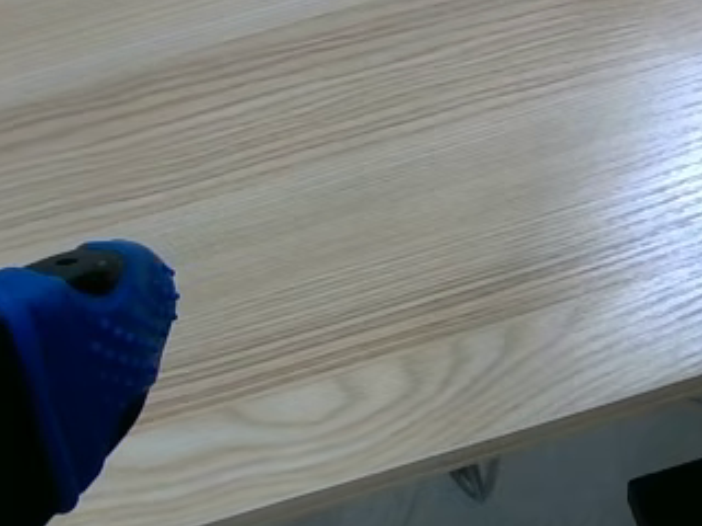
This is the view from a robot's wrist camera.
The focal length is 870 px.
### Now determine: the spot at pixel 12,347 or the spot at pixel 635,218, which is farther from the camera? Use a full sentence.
For the spot at pixel 12,347 versus the spot at pixel 635,218, the deeper object is the spot at pixel 635,218.

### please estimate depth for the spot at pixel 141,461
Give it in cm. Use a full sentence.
The camera is separated from the spot at pixel 141,461 by 27.6 centimetres.

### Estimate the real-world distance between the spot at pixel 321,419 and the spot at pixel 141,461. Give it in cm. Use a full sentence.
The segment joining the spot at pixel 321,419 and the spot at pixel 141,461 has a length of 5.8 centimetres.

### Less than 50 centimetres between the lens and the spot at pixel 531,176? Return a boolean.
True

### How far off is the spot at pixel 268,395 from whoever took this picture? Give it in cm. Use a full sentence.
The camera is separated from the spot at pixel 268,395 by 27.9 centimetres.

